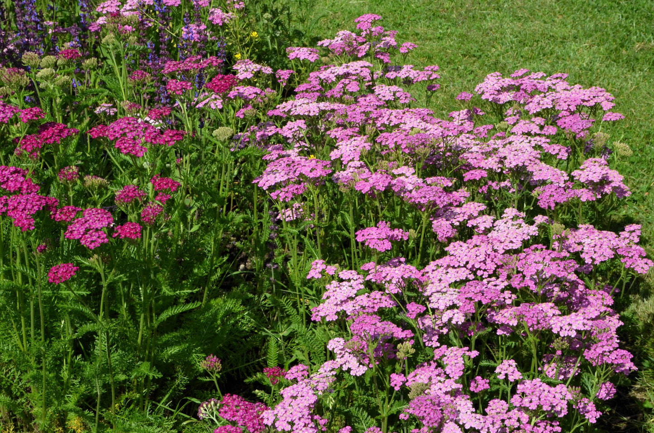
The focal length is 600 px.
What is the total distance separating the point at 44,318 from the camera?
3.32 meters

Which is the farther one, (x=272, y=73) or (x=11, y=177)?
(x=272, y=73)

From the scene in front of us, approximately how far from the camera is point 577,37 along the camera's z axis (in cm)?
734

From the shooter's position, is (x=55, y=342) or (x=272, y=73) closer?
(x=55, y=342)

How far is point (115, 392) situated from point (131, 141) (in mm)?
1368

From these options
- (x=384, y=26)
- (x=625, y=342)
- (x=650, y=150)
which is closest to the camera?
(x=625, y=342)

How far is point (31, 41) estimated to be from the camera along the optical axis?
5.16 m

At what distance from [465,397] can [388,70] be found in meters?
3.26

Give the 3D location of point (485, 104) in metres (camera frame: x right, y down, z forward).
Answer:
(1.48, -1.04, 5.61)

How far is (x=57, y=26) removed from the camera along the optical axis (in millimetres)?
5625

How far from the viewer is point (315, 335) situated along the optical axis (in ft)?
11.5

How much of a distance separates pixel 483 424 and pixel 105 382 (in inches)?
73.5

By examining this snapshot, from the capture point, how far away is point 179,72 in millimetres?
4184

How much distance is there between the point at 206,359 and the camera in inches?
121

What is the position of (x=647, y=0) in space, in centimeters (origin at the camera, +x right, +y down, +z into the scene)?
(401, -270, 752)

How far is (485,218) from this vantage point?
3.58m

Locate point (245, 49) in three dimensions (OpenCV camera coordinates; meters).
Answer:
(-0.85, -1.74, 6.28)

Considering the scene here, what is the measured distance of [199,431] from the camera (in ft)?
10.4

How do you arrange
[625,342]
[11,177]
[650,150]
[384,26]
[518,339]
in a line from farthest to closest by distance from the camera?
[384,26] → [650,150] → [625,342] → [518,339] → [11,177]

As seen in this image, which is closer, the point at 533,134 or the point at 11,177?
the point at 11,177

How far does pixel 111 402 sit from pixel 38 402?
0.37 m

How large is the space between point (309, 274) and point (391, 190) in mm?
1026

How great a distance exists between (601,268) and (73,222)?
3319 millimetres
